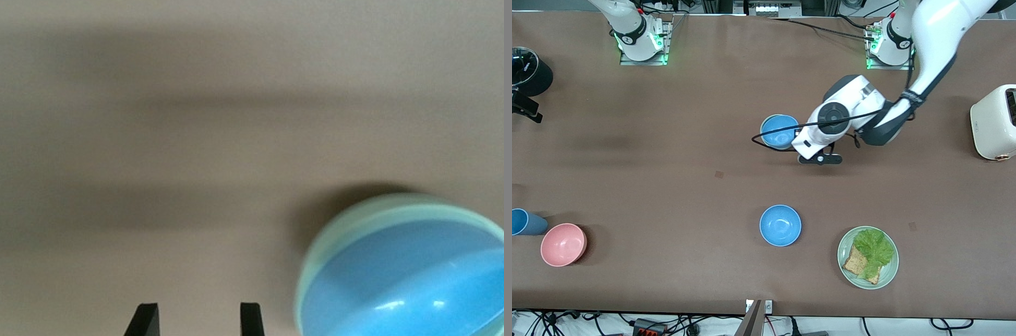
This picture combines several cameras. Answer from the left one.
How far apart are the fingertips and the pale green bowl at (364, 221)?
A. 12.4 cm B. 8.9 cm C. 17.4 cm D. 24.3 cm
A.
